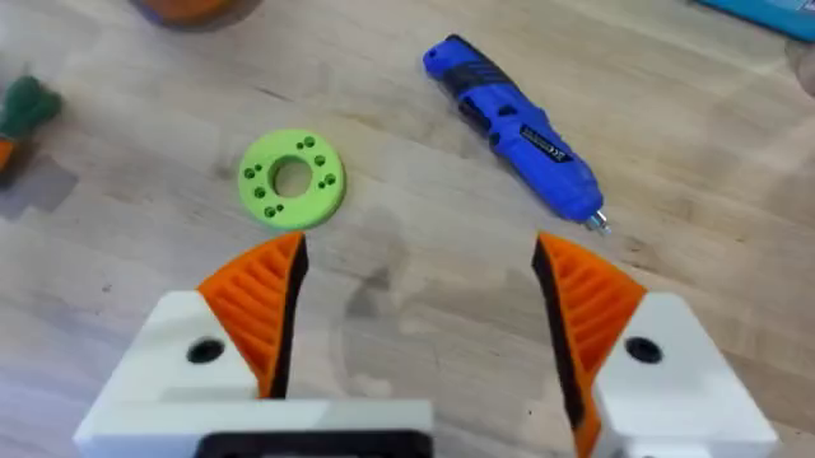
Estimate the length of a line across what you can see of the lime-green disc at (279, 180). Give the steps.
Real size ~ 9.1 cm
Edge pixels: (238, 180), (344, 180)
Size in pixels = 344 - 238 = 106 px
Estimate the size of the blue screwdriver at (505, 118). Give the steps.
Real size ~ 22.4 cm
Edge pixels: (434, 47), (605, 217)
Size in pixels = sqrt((605 - 434)**2 + (217 - 47)**2) = 241 px
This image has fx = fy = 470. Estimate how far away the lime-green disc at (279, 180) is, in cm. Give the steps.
Distance = focal length * real size / size in pixels = 470 * 9.1 / 106 = 40.3 cm
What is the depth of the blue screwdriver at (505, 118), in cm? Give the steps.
Distance = focal length * real size / size in pixels = 470 * 22.4 / 241 = 43.7 cm
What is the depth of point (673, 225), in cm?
44.1
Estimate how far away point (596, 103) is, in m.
0.451
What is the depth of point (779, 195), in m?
0.451
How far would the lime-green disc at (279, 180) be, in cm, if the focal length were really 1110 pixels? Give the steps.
Distance = focal length * real size / size in pixels = 1110 * 9.1 / 106 = 95.3 cm
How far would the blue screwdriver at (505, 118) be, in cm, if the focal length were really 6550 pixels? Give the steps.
Distance = focal length * real size / size in pixels = 6550 * 22.4 / 241 = 608.8 cm
